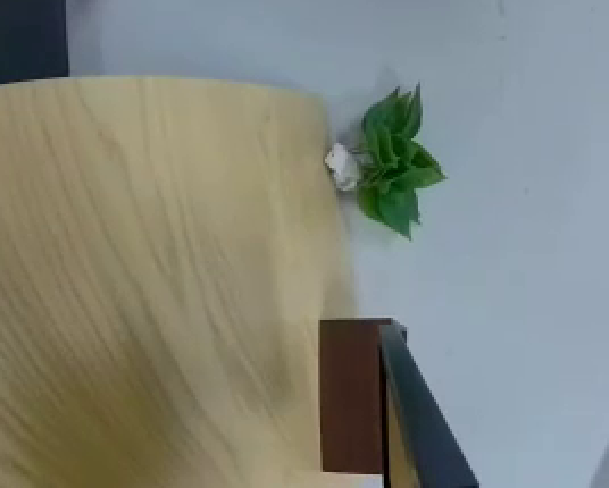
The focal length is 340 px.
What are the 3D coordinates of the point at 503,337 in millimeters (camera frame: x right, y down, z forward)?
(359, 162, 542)

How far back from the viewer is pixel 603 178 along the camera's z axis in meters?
0.412

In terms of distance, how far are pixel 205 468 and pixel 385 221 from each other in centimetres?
41.1

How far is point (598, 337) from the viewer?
1.525 feet

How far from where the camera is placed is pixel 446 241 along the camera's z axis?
538 mm

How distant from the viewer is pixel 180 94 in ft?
0.872

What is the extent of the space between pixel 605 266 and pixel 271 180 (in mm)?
540

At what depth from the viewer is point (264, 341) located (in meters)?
0.339

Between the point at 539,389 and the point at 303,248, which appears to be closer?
the point at 303,248

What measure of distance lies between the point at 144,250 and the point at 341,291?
366 millimetres

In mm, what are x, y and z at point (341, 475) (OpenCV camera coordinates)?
(35, 355, 462)

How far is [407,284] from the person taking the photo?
1.912ft

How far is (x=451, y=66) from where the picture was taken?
47.0 centimetres

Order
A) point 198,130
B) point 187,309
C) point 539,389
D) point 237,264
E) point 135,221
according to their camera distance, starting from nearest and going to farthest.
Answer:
point 135,221
point 187,309
point 198,130
point 237,264
point 539,389

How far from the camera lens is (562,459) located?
55.9 cm

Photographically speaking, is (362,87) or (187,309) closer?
(187,309)

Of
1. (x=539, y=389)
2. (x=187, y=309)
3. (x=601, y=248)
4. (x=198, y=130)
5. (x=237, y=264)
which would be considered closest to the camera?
(x=187, y=309)

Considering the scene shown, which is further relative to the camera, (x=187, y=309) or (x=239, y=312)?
(x=239, y=312)

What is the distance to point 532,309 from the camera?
0.507 metres

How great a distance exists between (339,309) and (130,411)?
378mm

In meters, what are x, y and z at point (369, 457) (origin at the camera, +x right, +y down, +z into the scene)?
(0.065, 0.264, 0.373)

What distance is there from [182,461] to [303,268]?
10.31 inches

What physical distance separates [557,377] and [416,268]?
0.380 m
